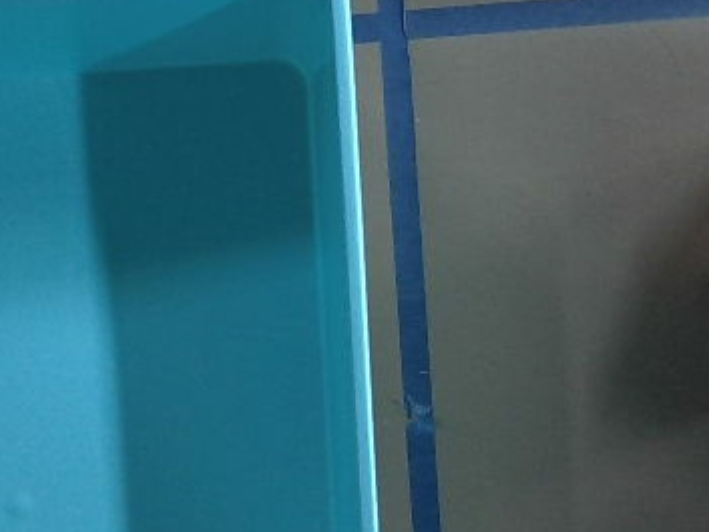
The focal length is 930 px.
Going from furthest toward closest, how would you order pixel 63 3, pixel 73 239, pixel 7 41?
pixel 73 239 → pixel 7 41 → pixel 63 3

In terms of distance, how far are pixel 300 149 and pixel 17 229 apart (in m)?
0.10

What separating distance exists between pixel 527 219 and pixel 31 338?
18.1 cm

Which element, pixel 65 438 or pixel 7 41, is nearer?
pixel 7 41

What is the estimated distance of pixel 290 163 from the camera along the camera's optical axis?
32.7 centimetres

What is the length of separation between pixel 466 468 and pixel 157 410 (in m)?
0.11

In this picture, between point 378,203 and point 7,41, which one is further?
point 378,203

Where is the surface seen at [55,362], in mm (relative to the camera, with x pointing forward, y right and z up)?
(327, -107, -35)

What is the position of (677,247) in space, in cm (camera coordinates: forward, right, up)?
(33.6, 11.3, 0.6)

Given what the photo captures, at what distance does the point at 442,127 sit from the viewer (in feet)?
1.08

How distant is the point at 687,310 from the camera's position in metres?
0.34

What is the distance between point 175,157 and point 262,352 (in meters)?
0.07

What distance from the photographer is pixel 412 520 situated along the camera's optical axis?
0.34 meters

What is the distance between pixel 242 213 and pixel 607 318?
5.29 inches

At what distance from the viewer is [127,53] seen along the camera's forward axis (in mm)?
301

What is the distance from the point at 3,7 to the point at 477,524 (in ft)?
0.77

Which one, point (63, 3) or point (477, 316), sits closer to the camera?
point (63, 3)

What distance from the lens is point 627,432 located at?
1.112 ft

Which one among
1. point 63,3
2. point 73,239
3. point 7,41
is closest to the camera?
point 63,3

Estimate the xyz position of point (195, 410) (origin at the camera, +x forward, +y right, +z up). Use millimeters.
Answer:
(330, -57, -52)

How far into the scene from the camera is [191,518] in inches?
13.09

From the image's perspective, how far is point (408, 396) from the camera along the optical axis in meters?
0.34

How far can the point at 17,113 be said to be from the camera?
32.2 cm
